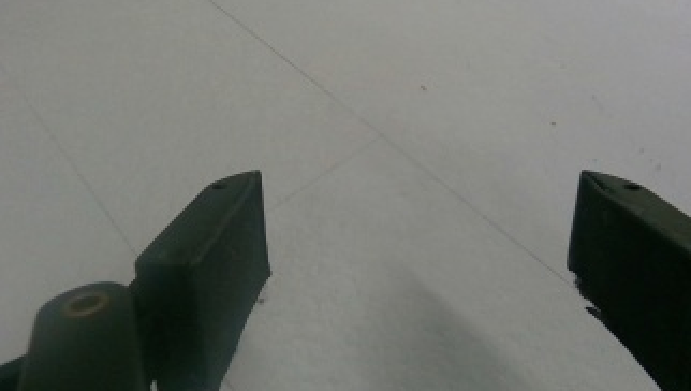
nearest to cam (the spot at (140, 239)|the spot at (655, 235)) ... the spot at (655, 235)
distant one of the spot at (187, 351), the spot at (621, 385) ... the spot at (621, 385)
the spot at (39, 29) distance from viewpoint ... 0.214 m
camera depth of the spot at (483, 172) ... 0.171 m
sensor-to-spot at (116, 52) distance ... 0.206 m
